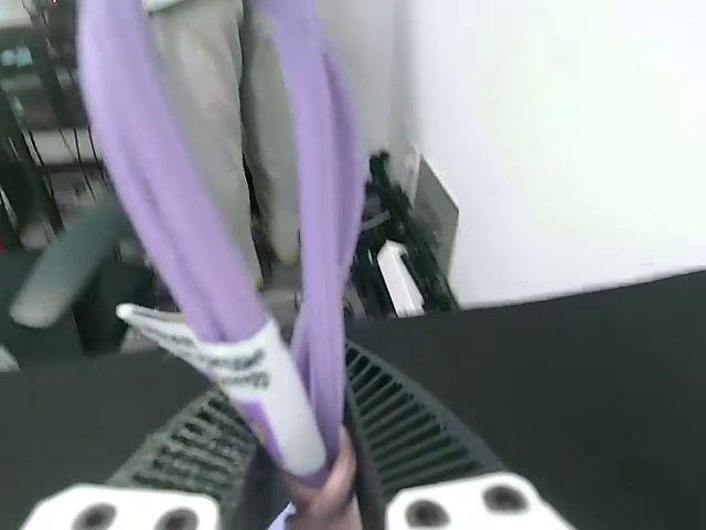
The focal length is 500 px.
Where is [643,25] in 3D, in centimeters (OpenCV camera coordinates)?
(31.3, -24.6, 52.6)

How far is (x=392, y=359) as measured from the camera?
40.2 cm

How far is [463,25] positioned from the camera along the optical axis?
2.867 feet

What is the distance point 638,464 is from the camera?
335 mm

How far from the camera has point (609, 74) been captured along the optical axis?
57.9 cm

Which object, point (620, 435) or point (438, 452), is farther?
point (620, 435)

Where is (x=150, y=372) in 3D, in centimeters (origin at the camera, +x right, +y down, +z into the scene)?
(-15.8, 9.1, 40.7)

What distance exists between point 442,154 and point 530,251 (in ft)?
1.154

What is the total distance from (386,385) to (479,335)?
0.328m

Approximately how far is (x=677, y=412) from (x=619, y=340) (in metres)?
0.067

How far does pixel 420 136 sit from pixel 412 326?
0.800 m

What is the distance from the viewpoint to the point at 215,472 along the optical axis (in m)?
0.084

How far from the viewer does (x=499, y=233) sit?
86.0cm

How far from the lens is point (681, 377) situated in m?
0.379

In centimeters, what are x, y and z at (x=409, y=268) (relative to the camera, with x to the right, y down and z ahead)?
(12.9, 1.8, 100.4)

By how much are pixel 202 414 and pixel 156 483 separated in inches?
0.63

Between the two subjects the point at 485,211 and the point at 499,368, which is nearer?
the point at 499,368

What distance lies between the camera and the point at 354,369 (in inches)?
4.46

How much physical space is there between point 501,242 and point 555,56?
30.6 cm

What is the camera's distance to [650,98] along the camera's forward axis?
20.89 inches

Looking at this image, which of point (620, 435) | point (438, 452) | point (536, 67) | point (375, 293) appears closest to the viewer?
point (438, 452)

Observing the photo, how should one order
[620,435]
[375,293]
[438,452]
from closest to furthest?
[438,452] → [620,435] → [375,293]

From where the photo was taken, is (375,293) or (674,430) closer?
(674,430)
